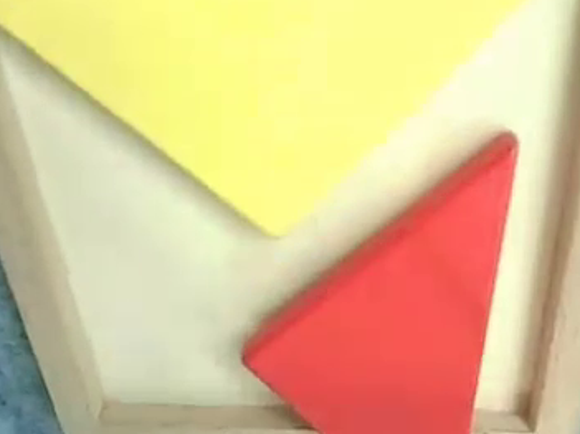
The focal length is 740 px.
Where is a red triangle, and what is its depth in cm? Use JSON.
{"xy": [404, 347], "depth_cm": 15.3}
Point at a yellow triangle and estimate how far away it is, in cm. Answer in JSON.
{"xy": [273, 65], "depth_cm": 12.2}
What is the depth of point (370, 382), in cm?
16.0
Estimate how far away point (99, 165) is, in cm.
14.5
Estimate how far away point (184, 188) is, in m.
0.145
